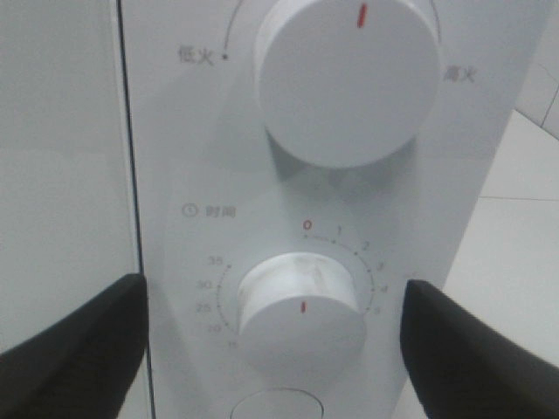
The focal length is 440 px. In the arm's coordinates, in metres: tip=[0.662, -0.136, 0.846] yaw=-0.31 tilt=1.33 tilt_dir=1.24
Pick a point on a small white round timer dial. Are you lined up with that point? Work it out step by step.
Small white round timer dial: pixel (301, 305)
Where the gripper would land if lowered vertically: (281, 307)
Error right in the image ≈ 0.004 m
Error up in the image ≈ -0.004 m
Image right, in the arm's axes = (cos(yaw), sin(yaw)) = (cos(-0.31), sin(-0.31)) = (0.952, -0.305)
Image up, in the arm's axes = (-sin(yaw), cos(yaw)) = (0.305, 0.952)
Move = error right × image right + error up × image up = 0.004 × (0.952, -0.305) + (-0.004) × (0.305, 0.952) = (0.003, -0.005) m
New position = tip + move = (0.662, -0.136) + (0.003, -0.005) = (0.665, -0.141) m
Distance to move = √(0.003² + (-0.005)²) = 0.006 m
Lined up (within 0.02 m)? 0.006 < 0.02, so yes
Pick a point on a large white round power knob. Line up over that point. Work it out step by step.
Large white round power knob: pixel (349, 78)
Where the gripper would land if lowered vertically: (281, 307)
Error right in the image ≈ 0.005 m
Error up in the image ≈ 0.001 m
Image right, in the arm's axes = (cos(yaw), sin(yaw)) = (cos(-0.31), sin(-0.31)) = (0.952, -0.305)
Image up, in the arm's axes = (-sin(yaw), cos(yaw)) = (0.305, 0.952)
Move = error right × image right + error up × image up = 0.005 × (0.952, -0.305) + 0.001 × (0.305, 0.952) = (0.005, -0.001) m
New position = tip + move = (0.662, -0.136) + (0.005, -0.001) = (0.667, -0.137) m
Distance to move = √(0.005² + (-0.001)²) = 0.005 m
Lined up before the move (within 0.02 m)? 0.005 < 0.02, so yes
